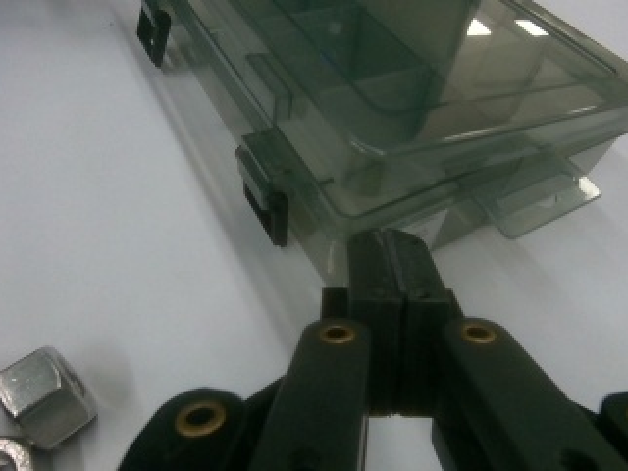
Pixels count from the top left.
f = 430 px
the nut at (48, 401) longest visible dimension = 21 mm
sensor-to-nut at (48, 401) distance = 93 mm
